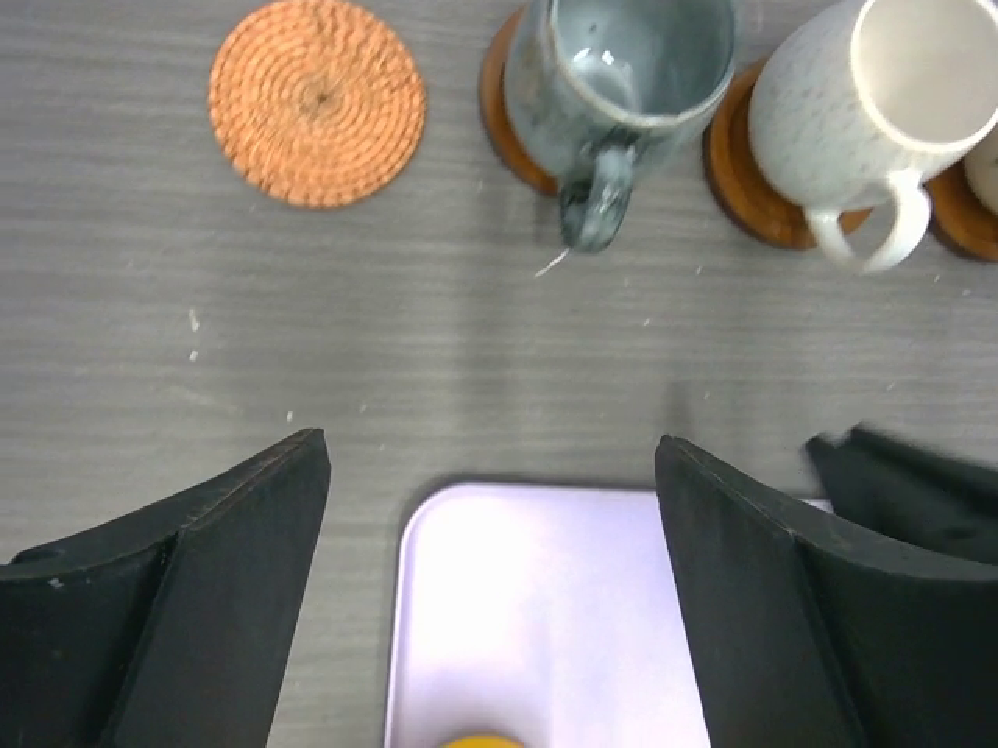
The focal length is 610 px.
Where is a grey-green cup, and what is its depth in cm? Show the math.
Position in the image: (626, 70)
Edges: (513, 127), (702, 127)
Apparent size = 702 - 513 = 189 px
Real size ≈ 8.2 cm
Depth = focal length * real size / apparent size = 610 * 8.2 / 189 = 26.5 cm
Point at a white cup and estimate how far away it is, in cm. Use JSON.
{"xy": [866, 103], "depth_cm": 24.9}
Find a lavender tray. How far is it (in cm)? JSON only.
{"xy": [546, 600], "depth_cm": 32.7}
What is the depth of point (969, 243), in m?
0.354
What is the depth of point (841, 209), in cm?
30.4
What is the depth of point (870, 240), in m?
0.357
